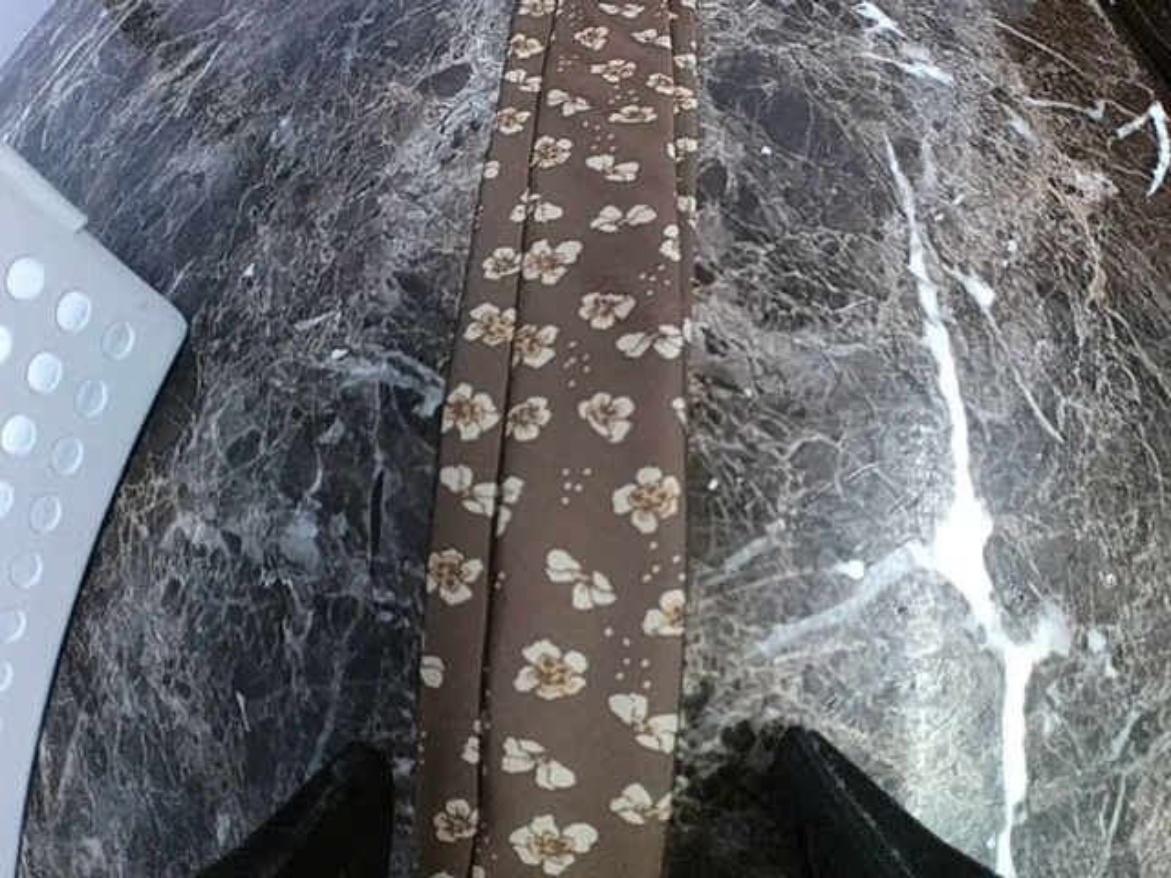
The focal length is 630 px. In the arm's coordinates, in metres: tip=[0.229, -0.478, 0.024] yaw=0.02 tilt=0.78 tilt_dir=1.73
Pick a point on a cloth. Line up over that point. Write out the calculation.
Cloth: at (558, 529)
Spot straight below the gripper: (586, 771)
Error right in the image ≈ -0.004 m
Error up in the image ≈ 0.042 m
Image right, in the arm's axes = (cos(yaw), sin(yaw)) = (cos(0.02), sin(0.02)) = (1.000, 0.020)
Image up, in the arm's axes = (-sin(yaw), cos(yaw)) = (-0.020, 1.000)
Move = error right × image right + error up × image up = -0.004 × (1.000, 0.020) + 0.042 × (-0.020, 1.000) = (-0.005, 0.042) m
Goal = tip + move = (0.229, -0.478) + (-0.005, 0.042) = (0.224, -0.436) m
Length of the move = √((-0.005)² + 0.042²) = 0.042 m
Lined up already (within 0.02 m)? 0.042 ≥ 0.02, so no
